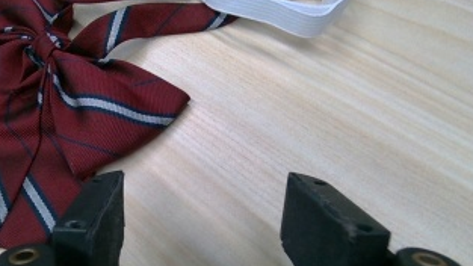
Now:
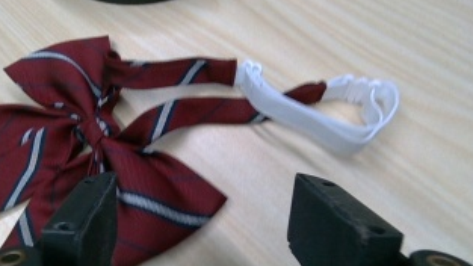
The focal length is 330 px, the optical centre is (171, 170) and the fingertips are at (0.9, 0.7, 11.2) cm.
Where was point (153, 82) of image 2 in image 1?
out of view
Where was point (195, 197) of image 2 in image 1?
[157, 99]
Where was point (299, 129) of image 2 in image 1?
[259, 20]
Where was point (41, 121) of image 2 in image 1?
out of view
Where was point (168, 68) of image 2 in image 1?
out of view
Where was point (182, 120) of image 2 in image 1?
[136, 28]
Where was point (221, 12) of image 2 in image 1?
out of view
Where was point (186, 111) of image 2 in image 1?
[140, 17]
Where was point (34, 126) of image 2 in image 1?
out of view
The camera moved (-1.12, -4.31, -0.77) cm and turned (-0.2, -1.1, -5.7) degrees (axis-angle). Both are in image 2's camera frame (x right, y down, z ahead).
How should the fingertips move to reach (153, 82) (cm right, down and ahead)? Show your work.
In image 1: out of view, so can't triangulate
Depth by eye: about 16.3 cm
Right of the camera = (x - centre x) * depth / focal length = (153 - 171) * 16.3 / 330 = -0.9 cm
Down from the camera = (y - centre y) * depth / focal length = (82 - 170) * 16.3 / 330 = -4.3 cm
From the fingertips = (right, down, depth) - fingertips = (-0.9, -4.3, 16.3) - (0.9, 0.7, 11.2) = (-1.8, -5.0, 5.1) cm
Would closing now pinch that exact spot? no
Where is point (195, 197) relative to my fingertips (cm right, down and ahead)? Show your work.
In image 1: (157, 99)
Lens distortion: small
Corrected for the turn = (157, 99) rotated by (0.2, 1.1, 5.7) degrees = (171, 97)
Parallax in y = 97 - 197 = -100 px
Pixels from centre = 97 - 170 = -73 px
Depth = (focal length * move down - pixels from centre * move ahead) / parallax = (330 * (-4.31) - (-73) * (-0.77)) / (-100) = (-1422.3 - 56.21) / (-100) = -1478.51 / (-100) = 14.8 cm
Right of the camera = (x - centre x) * depth / focal length = (195 - 171) * 14.8 / 330 = 1.1 cm
Down from the camera = (y - centre y) * depth / focal length = (197 - 170) * 14.8 / 330 = 1.2 cm
From the fingertips = (right, down, depth) - fingertips = (1.1, 1.2, 14.8) - (0.9, 0.7, 11.2) = (0.2, 0.5, 3.6) cm
Would closing now pinch that exact spot? no
